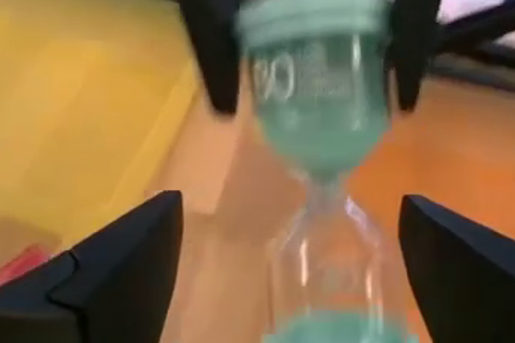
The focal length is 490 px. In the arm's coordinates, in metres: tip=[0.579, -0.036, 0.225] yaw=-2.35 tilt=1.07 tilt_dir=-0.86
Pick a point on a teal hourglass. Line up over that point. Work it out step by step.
Teal hourglass: pixel (318, 140)
Going straight down, the gripper lands: below the picture
Gap right in the picture ≈ 0.008 m
Gap up in the picture ≈ 0.019 m
Picture right, in the arm's axes = (cos(yaw), sin(yaw)) = (cos(-2.35), sin(-2.35)) = (-0.703, -0.711)
Picture up, in the arm's axes = (-sin(yaw), cos(yaw)) = (0.711, -0.703)
Move = gap right · picture right + gap up · picture up = 0.008 · (-0.703, -0.711) + 0.019 · (0.711, -0.703) = (0.008, -0.019) m
New position = tip + move = (0.579, -0.036) + (0.008, -0.019) = (0.587, -0.055) m
Distance to move = √(0.008² + (-0.019)²) = 0.021 m
Lined up to begin with (within 0.02 m)? 0.021 ≥ 0.02, so no
